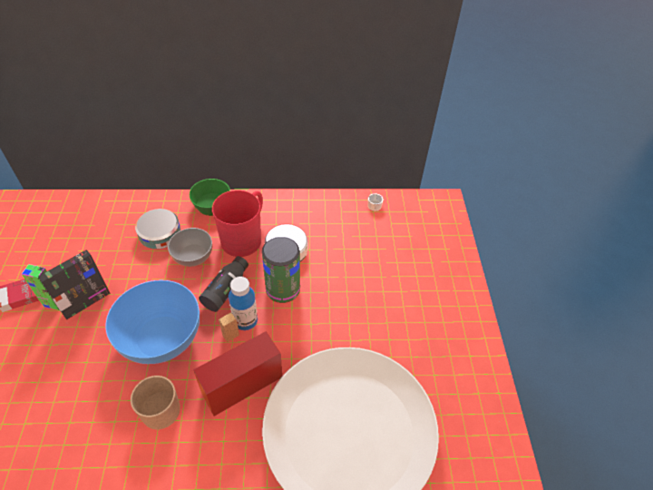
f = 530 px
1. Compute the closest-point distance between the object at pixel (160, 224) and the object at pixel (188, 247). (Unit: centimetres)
~0.8 cm
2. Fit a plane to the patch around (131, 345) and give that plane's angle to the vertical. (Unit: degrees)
~47 deg
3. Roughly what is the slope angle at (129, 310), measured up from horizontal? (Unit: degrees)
~61 deg
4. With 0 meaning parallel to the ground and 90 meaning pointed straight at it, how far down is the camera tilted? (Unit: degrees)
~50 deg
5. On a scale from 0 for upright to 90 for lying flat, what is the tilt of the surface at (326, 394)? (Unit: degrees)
~90 deg
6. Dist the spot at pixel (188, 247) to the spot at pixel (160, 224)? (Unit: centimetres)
~7.0 cm
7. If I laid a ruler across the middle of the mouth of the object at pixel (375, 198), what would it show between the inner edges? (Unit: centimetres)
~2.9 cm
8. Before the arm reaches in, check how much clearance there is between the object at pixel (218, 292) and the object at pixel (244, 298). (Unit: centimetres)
~2.4 cm
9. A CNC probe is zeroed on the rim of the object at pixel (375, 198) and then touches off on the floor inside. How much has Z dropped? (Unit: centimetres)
~2.0 cm
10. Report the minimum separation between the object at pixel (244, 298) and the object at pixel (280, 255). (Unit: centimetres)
~3.8 cm
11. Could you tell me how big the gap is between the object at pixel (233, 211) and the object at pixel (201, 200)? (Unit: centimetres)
~3.8 cm
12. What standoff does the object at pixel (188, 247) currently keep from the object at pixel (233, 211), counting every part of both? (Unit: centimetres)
~1.5 cm
